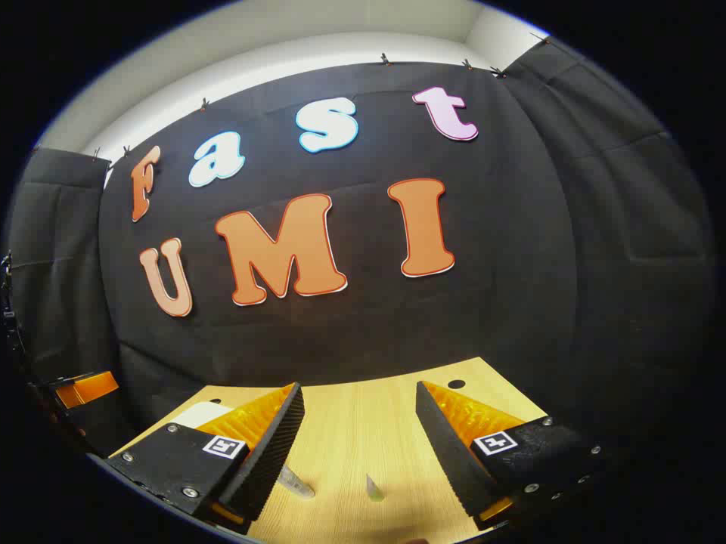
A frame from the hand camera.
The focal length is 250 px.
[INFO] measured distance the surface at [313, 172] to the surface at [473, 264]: 54 centimetres
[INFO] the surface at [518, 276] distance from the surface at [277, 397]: 77 centimetres
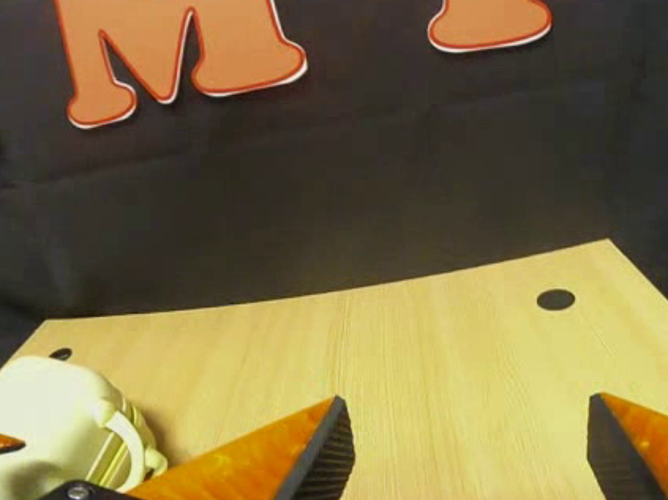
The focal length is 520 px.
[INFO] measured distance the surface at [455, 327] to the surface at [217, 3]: 55 centimetres
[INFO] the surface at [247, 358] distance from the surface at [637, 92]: 68 centimetres
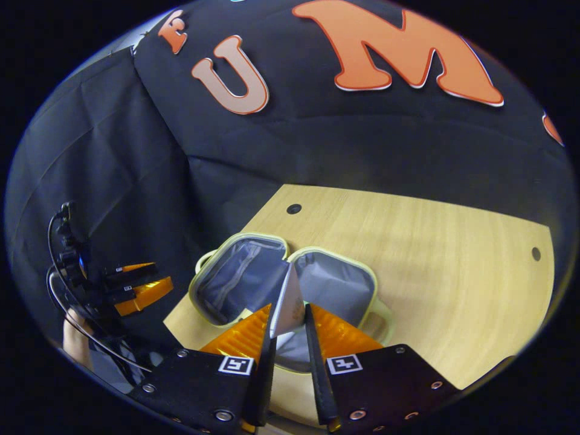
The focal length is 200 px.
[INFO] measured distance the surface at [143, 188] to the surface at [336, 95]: 80 centimetres
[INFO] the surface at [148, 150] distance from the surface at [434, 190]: 101 centimetres
